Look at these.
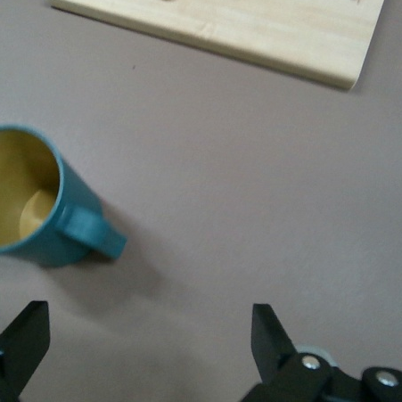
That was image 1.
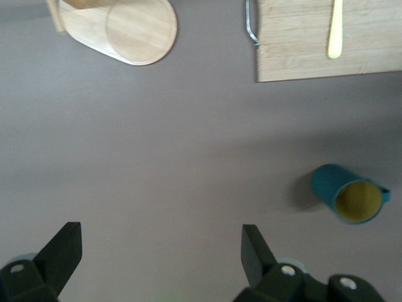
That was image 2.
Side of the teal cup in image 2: right.
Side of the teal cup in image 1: left.
